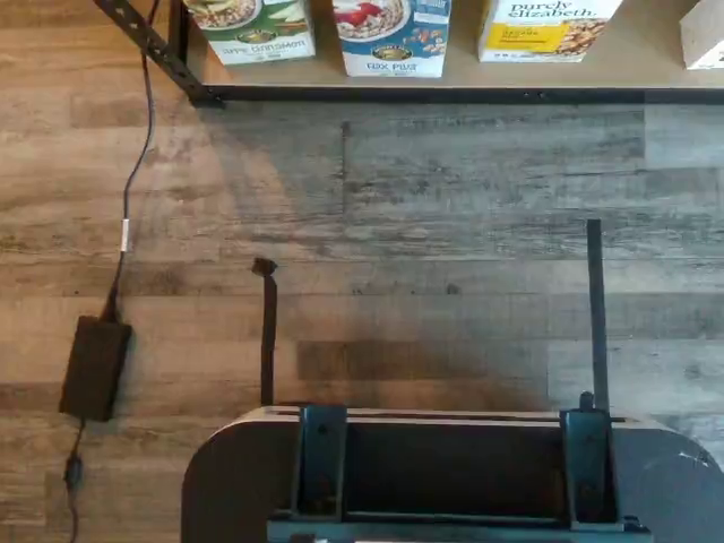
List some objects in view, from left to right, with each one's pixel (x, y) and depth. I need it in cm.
- black power adapter: [95, 365]; 98.0 cm
- green oatmeal box: [239, 32]; 81.1 cm
- white box: [377, 37]; 78.5 cm
- white and yellow granola box: [514, 31]; 79.4 cm
- black metal shelf: [551, 84]; 89.0 cm

